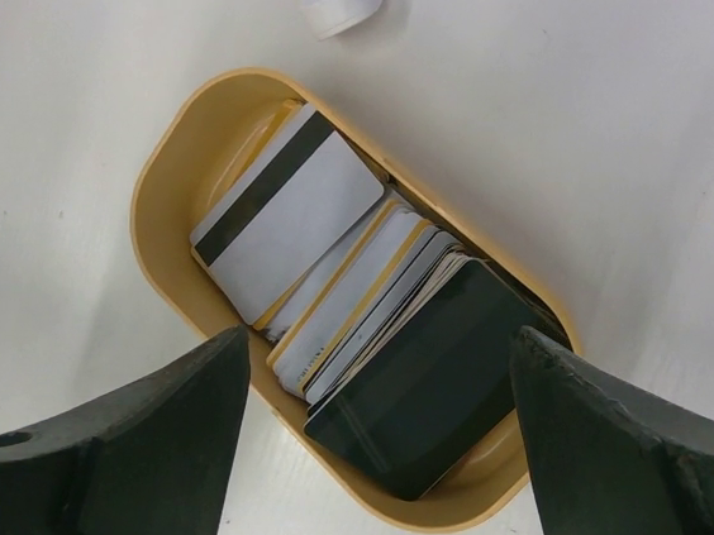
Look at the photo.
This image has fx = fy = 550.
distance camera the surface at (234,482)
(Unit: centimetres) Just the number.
26.8
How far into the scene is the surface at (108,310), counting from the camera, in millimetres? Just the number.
296
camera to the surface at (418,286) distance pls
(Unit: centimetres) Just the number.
19.2
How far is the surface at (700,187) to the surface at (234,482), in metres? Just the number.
0.240
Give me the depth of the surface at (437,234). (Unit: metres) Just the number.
0.193
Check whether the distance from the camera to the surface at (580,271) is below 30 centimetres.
Yes
